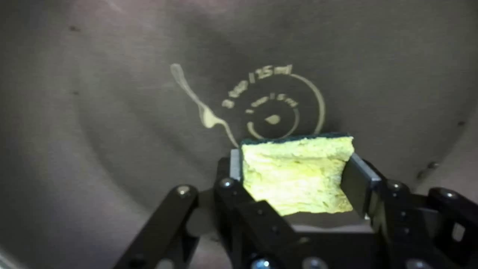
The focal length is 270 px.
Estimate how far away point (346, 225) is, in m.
0.187
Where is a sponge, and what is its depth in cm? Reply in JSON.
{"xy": [298, 176], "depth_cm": 15.6}
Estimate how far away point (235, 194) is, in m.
0.115
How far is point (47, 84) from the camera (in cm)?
15.4
